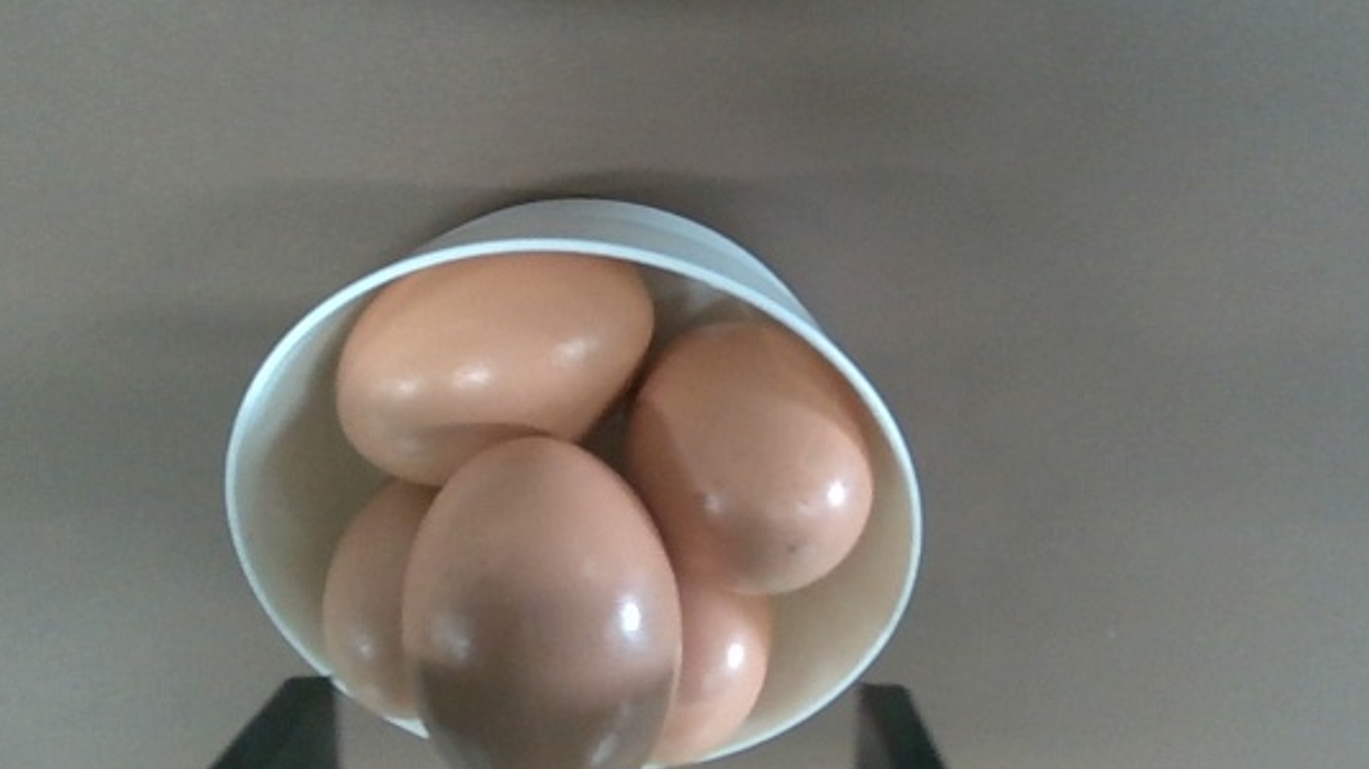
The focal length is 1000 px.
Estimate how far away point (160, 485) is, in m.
0.23
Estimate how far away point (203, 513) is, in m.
0.23
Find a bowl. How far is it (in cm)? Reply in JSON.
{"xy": [296, 480], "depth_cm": 18.5}
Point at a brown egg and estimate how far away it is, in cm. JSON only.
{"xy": [478, 352], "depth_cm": 16.2}
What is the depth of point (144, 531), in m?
0.23
